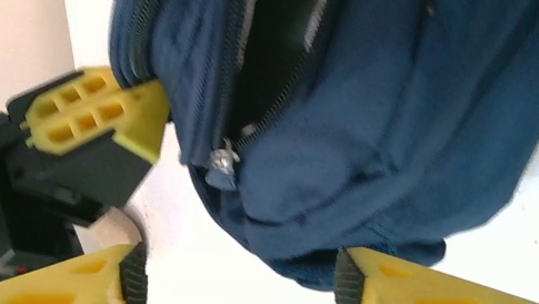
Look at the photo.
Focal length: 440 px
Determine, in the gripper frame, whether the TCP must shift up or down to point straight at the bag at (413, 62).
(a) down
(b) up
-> (b) up
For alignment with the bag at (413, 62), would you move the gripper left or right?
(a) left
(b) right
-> (b) right
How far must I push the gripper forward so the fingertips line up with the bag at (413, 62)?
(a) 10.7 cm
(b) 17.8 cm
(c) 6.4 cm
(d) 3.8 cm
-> (c) 6.4 cm
